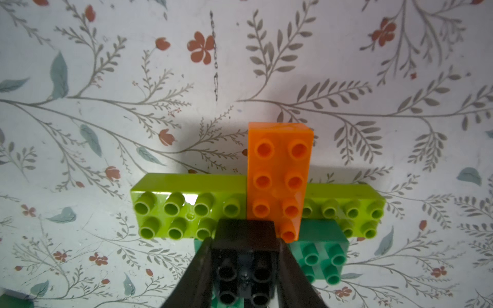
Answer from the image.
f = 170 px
Input: pointing at the black square brick at [244, 232]: required horizontal and vertical move
(in m) Just the number. Count right and up as positive.
Output: -0.001, 0.012
